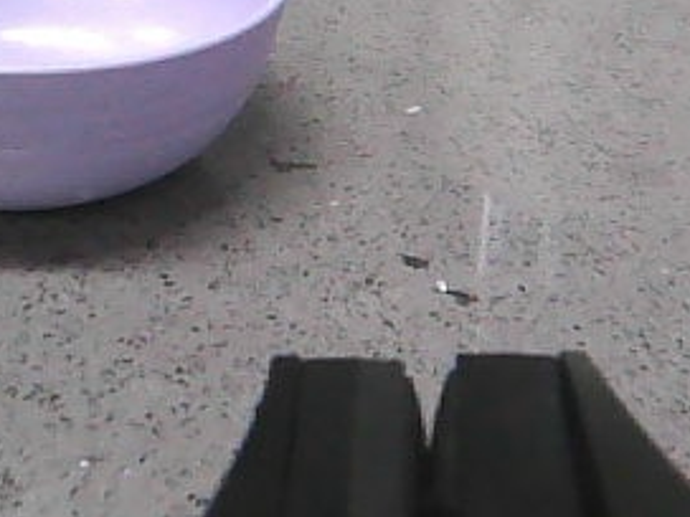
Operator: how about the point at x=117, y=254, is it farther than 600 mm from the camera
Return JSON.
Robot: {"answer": false}
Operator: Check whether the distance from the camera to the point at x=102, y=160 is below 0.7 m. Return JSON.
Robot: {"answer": true}
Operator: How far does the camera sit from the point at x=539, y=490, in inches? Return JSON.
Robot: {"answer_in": 3.7}
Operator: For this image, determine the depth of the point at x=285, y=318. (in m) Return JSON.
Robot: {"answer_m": 0.297}
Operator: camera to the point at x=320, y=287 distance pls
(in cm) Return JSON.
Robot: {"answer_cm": 30.8}
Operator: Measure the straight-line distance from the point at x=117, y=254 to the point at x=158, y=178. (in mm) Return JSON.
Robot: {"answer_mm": 36}
